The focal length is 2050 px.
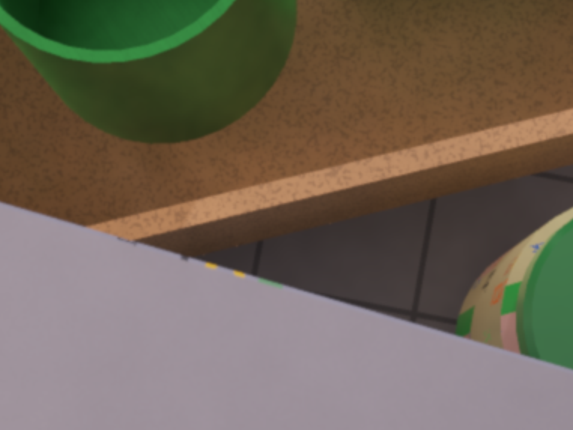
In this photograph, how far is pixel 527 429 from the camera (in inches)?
14.54

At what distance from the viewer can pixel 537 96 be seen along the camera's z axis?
666 millimetres

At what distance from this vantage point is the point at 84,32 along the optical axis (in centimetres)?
61.4

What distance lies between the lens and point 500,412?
36.9 centimetres

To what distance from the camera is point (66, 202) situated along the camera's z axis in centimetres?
65.0

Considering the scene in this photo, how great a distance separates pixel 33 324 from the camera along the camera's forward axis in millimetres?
366

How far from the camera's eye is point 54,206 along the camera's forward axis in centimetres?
65.0

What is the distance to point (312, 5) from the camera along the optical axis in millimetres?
665

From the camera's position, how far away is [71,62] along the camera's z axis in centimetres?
51.0
